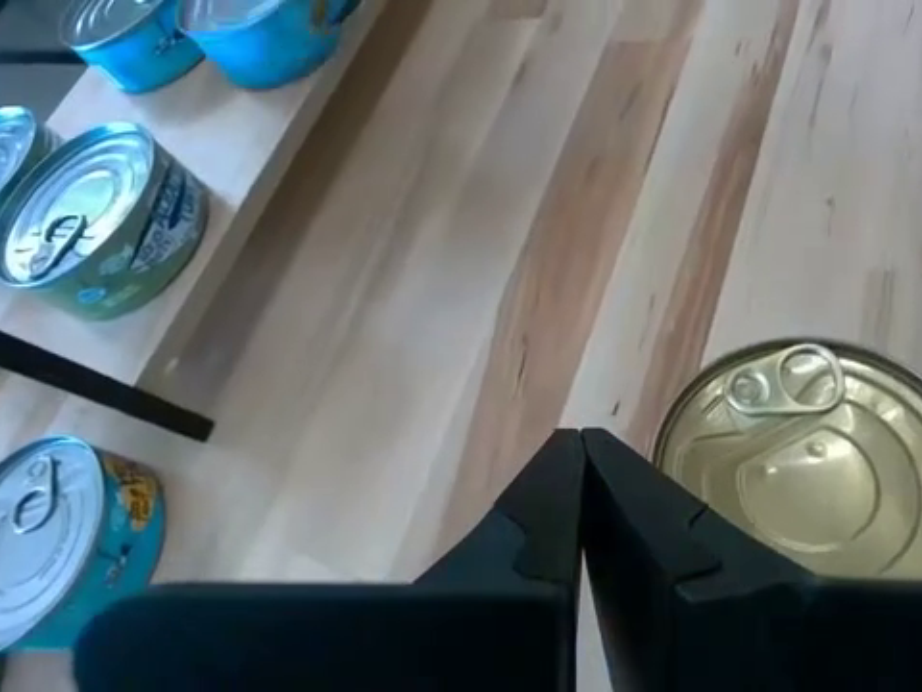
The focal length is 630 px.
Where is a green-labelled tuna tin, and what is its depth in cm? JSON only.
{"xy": [98, 223], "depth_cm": 24.9}
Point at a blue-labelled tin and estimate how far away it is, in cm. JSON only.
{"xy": [52, 544], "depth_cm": 24.1}
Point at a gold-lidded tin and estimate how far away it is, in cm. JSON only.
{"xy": [813, 439], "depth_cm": 19.2}
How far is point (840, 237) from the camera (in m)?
0.229
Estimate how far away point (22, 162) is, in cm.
28.5
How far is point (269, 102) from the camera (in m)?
0.305
